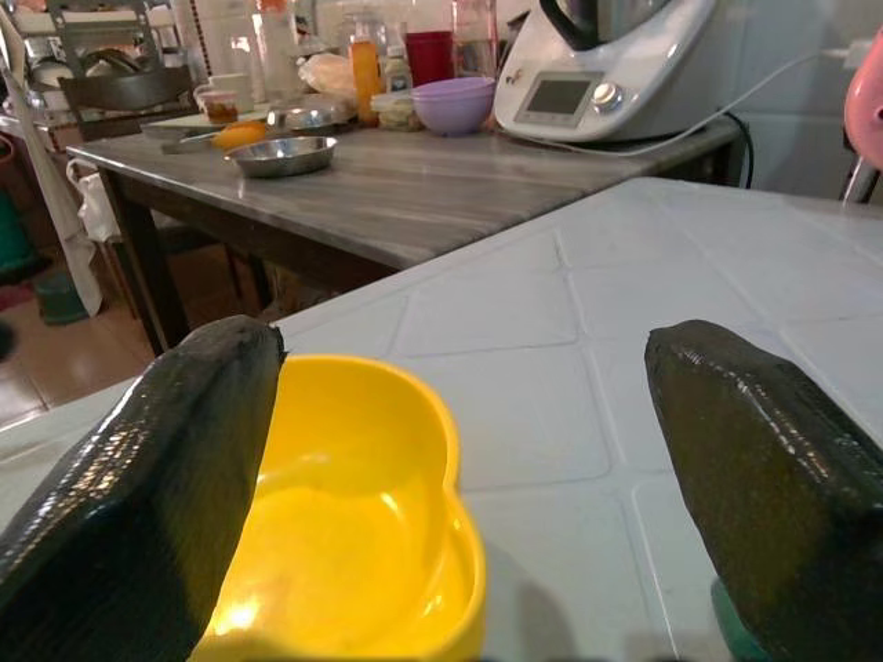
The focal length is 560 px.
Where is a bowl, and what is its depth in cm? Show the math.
Position in the image: (308, 152)
Edge pixels: (237, 164), (333, 150)
Size in the image = sqrt((333 - 237)^2 + (164 - 150)^2) = 97 px
Actual size: about 13.3 cm
Distance = focal length * actual size / size in the image = 560 * 13.3 / 97 = 76.8 cm
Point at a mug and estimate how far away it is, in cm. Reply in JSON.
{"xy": [237, 83], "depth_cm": 123.7}
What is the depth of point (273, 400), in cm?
10.2
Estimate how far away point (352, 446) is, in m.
0.216
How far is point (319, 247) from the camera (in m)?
0.569
